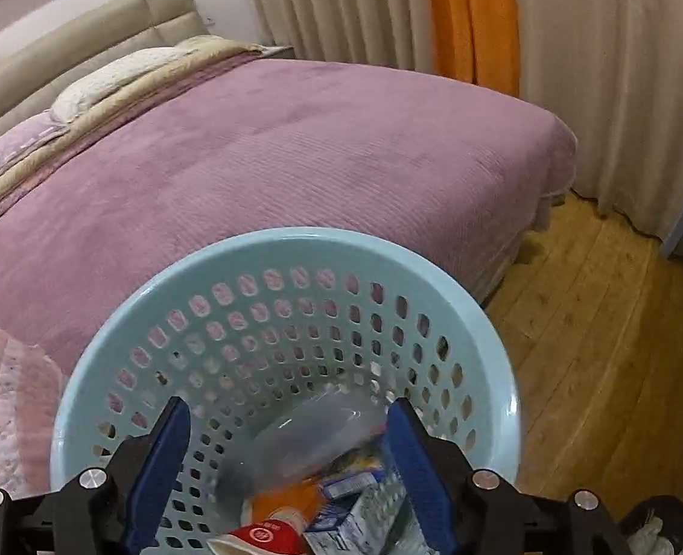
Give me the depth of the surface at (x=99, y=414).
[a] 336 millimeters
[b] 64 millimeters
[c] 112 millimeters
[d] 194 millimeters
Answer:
[d] 194 millimeters
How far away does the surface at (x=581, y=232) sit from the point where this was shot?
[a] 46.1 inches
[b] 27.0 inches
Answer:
[a] 46.1 inches
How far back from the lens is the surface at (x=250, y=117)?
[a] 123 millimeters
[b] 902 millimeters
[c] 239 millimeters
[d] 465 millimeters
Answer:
[b] 902 millimeters
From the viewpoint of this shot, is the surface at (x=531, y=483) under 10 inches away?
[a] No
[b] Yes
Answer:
[a] No
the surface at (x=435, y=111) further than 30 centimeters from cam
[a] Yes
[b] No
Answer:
[a] Yes
